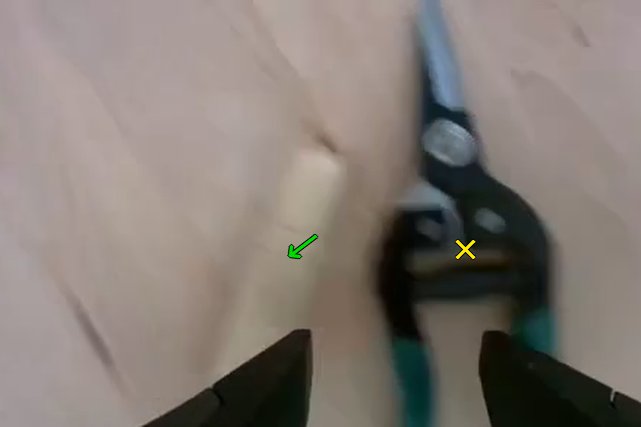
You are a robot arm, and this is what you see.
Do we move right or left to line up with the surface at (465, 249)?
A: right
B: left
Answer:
A
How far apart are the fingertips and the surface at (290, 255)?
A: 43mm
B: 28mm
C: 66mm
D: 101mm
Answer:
A
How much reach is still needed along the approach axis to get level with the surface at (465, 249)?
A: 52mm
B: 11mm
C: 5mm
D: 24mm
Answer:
D
